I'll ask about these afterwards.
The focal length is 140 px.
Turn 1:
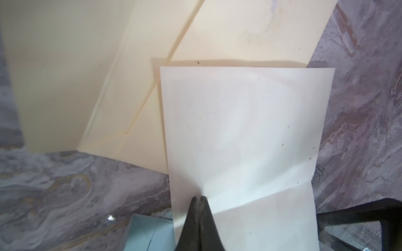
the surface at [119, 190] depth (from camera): 0.080 meters.
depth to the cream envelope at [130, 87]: 0.070 meters.
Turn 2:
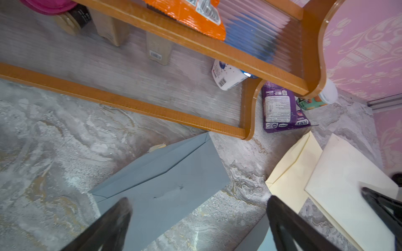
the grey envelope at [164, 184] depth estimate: 0.253 meters.
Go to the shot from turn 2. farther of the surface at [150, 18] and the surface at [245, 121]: The surface at [245, 121].
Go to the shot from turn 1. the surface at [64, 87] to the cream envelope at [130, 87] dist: 0.027 meters.
